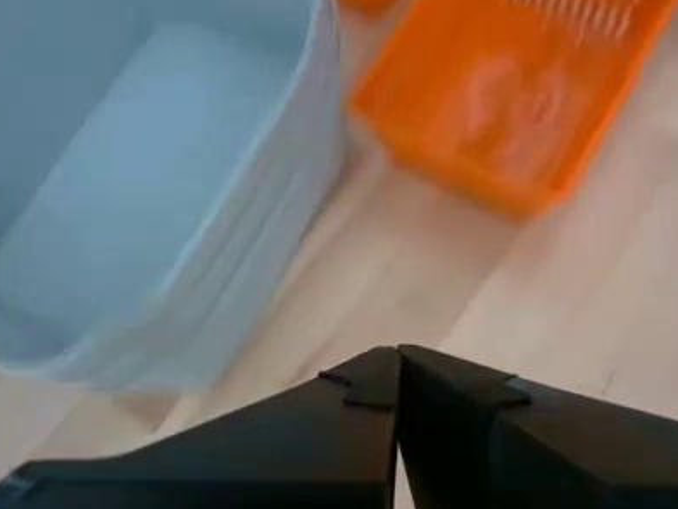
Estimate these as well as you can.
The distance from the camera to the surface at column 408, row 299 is 32.5 cm.
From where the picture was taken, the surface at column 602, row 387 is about 29.1 cm away.
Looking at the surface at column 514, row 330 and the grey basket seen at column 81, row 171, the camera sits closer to the surface at column 514, row 330.
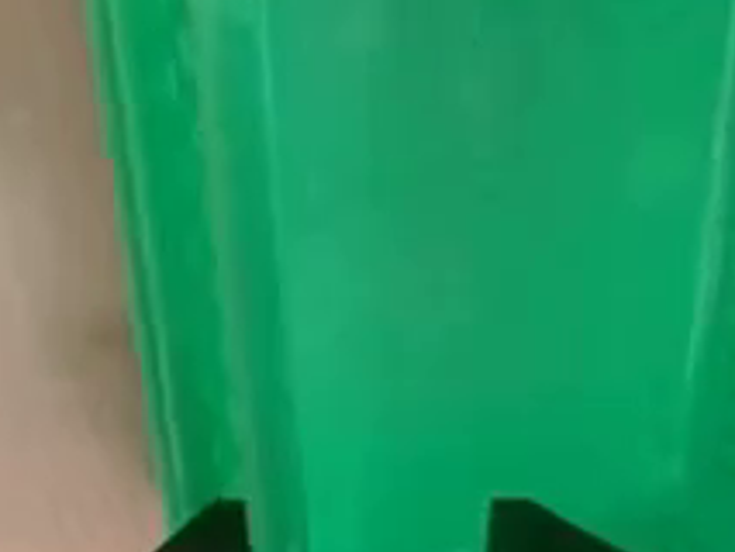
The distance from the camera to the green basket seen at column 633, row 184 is 21.2 cm.
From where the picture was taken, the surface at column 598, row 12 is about 19.6 cm away.
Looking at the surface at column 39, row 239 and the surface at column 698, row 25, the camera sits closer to the surface at column 39, row 239.
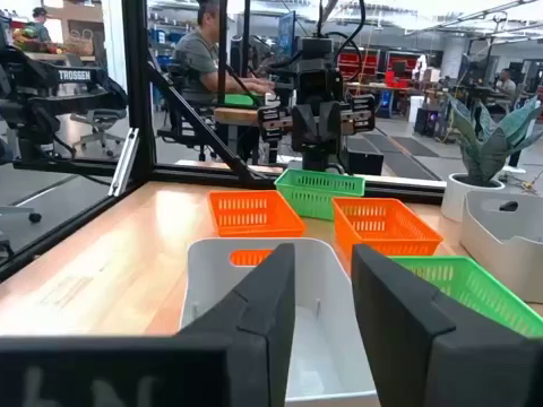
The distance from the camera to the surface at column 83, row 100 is 88.5 cm.
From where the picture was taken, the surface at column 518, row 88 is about 352.5 cm away.
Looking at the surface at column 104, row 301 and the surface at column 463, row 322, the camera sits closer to the surface at column 463, row 322.
